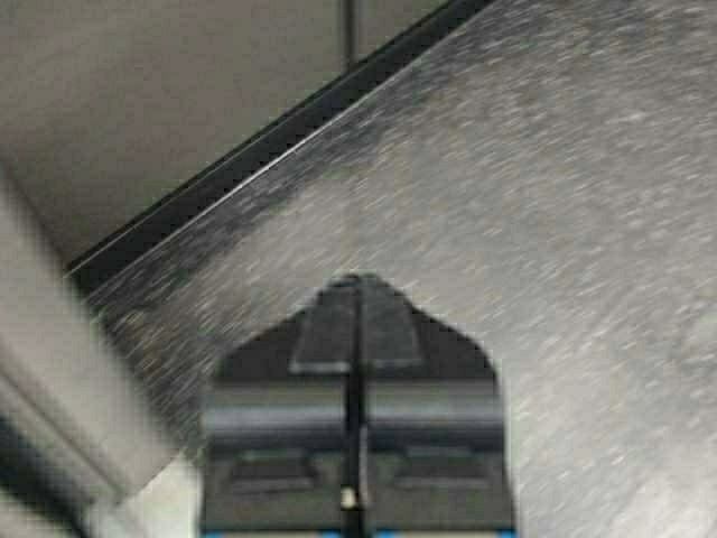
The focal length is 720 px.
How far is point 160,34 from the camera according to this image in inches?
43.81

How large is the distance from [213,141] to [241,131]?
6.6cm

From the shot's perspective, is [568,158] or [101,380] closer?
[101,380]

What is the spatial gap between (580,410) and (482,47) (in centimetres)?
90.7

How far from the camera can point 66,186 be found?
1.165 meters

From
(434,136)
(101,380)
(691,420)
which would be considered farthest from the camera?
(434,136)

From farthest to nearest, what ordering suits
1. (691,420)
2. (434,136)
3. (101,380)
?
(434,136)
(691,420)
(101,380)

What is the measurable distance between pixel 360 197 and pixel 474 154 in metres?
0.267

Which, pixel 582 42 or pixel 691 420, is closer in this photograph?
pixel 691 420

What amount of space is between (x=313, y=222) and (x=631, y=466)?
2.449 feet

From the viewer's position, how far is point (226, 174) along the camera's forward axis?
144.1 cm

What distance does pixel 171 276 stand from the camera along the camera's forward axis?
140.6cm

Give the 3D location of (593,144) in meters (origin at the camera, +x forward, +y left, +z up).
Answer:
(1.555, -0.437, 0.233)

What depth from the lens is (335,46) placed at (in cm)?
144.0

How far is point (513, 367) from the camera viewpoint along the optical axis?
129.0 cm

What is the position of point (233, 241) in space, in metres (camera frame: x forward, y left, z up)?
(1.446, 0.315, 0.020)

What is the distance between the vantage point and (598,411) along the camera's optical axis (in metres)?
1.239

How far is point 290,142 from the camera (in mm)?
1532

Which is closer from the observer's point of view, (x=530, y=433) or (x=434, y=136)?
(x=530, y=433)

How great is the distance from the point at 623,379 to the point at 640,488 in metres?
0.189

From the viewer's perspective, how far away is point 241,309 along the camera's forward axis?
1.365 metres

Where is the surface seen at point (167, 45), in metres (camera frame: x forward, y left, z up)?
(1.134, 0.352, 0.326)

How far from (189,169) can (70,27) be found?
40.7cm
